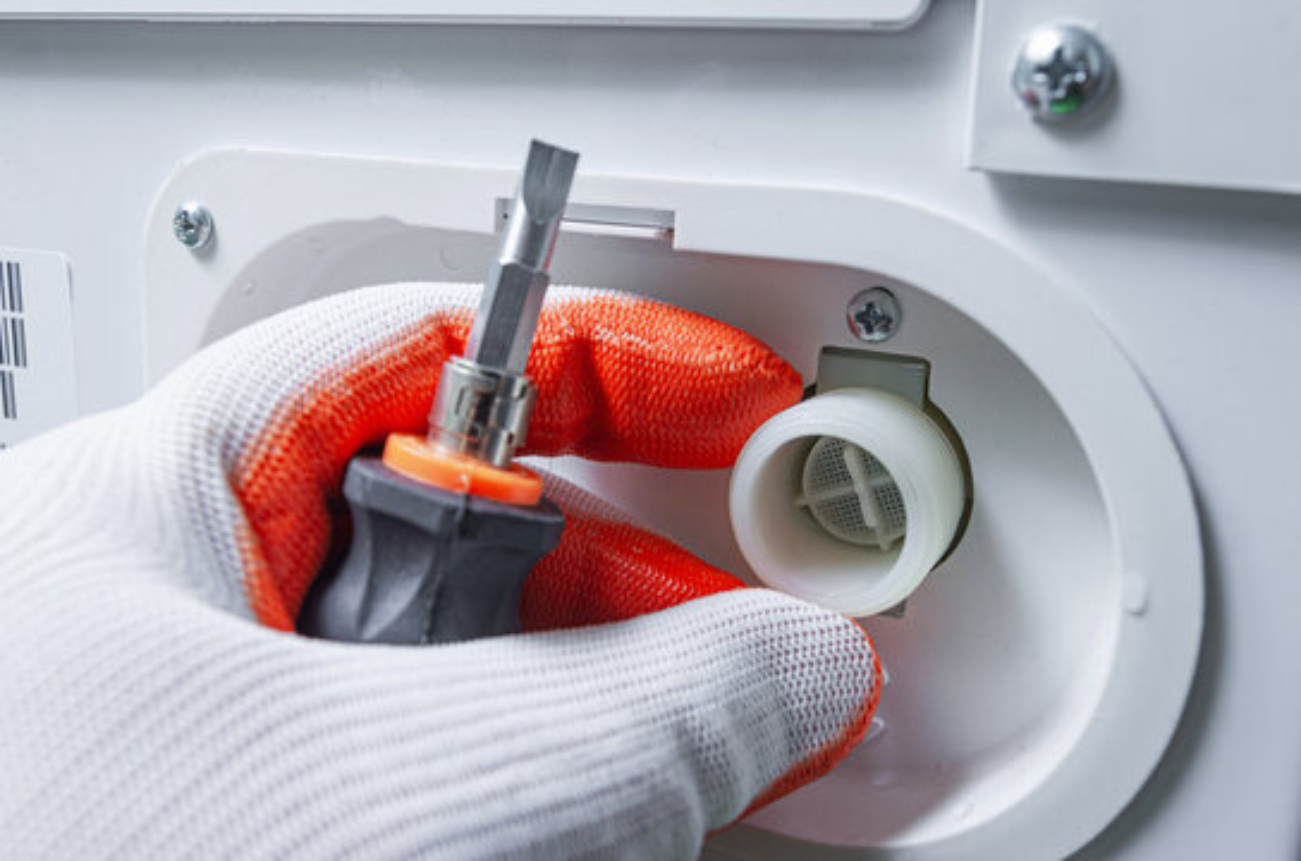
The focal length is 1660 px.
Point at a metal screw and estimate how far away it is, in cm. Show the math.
Location: (1063, 72)
Edges: (1017, 92), (1108, 53)
Size in pixels = sqrt((1108 - 1017)^2 + (92 - 53)^2) = 99 px
Real size ≈ 1.2 cm
Distance = focal length * real size / size in pixels = 1660 * 1.2 / 99 = 20.1 cm
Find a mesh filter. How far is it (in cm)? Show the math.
Location: (852, 493)
Edges: (811, 450), (895, 539)
Size in pixels = sqrt((895 - 811)^2 + (539 - 450)^2) = 122 px
Real size ≈ 1.8 cm
Distance = focal length * real size / size in pixels = 1660 * 1.8 / 122 = 24.5 cm
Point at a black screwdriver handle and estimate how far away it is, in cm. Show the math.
Location: (426, 563)
Edges: (312, 587), (560, 532)
Size in pixels = sqrt((560 - 312)^2 + (587 - 532)^2) = 254 px
Real size ≈ 3.0 cm
Distance = focal length * real size / size in pixels = 1660 * 3.0 / 254 = 19.6 cm
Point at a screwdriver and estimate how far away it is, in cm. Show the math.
Location: (462, 467)
Edges: (395, 639), (567, 151)
Size in pixels = sqrt((567 - 395)^2 + (639 - 151)^2) = 517 px
Real size ≈ 6.1 cm
Distance = focal length * real size / size in pixels = 1660 * 6.1 / 517 = 19.6 cm
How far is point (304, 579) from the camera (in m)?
0.212
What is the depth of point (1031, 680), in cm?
23.4
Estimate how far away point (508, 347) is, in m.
0.197
